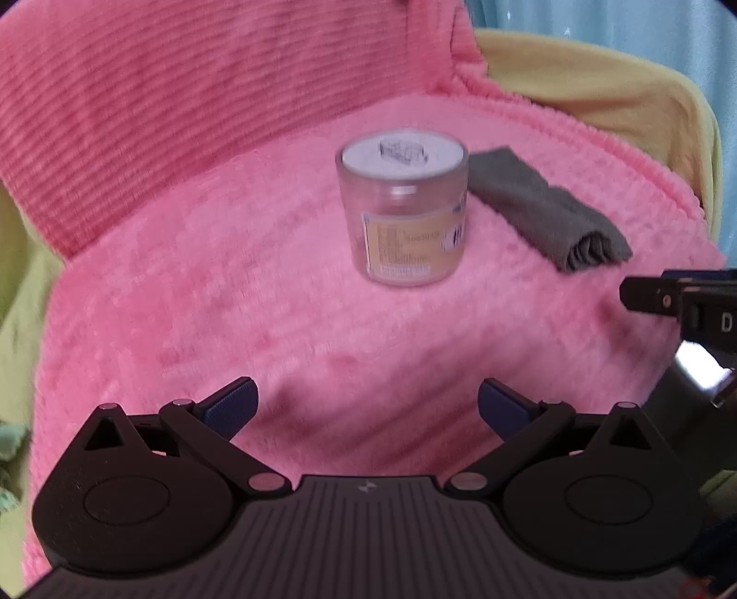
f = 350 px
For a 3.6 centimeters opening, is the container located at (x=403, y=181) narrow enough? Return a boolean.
False

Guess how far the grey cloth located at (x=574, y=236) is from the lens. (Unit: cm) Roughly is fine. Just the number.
20

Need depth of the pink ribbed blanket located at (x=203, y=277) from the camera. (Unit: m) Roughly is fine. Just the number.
0.27

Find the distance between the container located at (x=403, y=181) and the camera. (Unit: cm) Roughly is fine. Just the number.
19

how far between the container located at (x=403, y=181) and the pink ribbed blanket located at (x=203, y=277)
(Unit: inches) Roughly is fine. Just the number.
7

